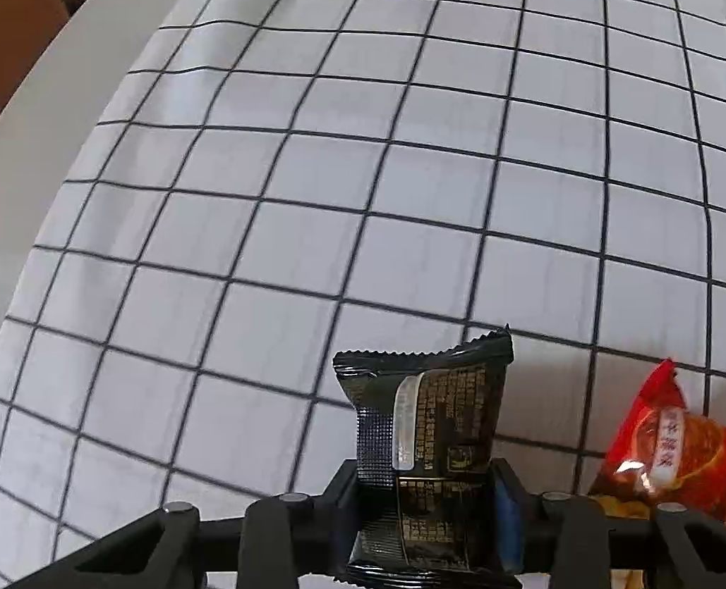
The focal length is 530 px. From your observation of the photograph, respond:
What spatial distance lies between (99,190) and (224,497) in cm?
16.4

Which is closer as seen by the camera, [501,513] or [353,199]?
[501,513]

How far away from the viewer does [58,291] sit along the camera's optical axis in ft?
0.721

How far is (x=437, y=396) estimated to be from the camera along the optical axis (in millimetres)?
127

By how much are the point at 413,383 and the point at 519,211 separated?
0.104 m

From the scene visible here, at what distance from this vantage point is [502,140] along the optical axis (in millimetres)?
217

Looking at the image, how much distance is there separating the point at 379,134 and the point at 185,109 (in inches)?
4.16

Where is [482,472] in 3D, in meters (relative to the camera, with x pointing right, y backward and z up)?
(0.029, -0.124, -0.044)

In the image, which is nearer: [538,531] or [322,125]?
[538,531]

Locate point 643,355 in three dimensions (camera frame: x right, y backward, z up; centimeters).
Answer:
(10.1, -17.2, -2.1)

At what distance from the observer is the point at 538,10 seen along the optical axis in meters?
0.253

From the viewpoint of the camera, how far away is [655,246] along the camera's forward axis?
188 mm

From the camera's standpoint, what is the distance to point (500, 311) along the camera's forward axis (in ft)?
0.611

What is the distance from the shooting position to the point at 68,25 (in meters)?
0.327

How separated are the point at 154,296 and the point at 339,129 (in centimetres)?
10.8

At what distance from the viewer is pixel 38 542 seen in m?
0.174

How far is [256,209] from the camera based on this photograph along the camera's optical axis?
21.9 cm

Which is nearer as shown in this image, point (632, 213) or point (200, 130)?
point (632, 213)

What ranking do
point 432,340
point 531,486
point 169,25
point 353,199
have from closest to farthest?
1. point 531,486
2. point 432,340
3. point 353,199
4. point 169,25

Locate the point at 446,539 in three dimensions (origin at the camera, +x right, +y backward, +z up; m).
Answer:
(0.020, -0.119, -0.060)

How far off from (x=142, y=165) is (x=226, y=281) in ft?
0.289

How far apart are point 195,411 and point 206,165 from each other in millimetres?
113

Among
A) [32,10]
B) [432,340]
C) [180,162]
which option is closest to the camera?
[432,340]
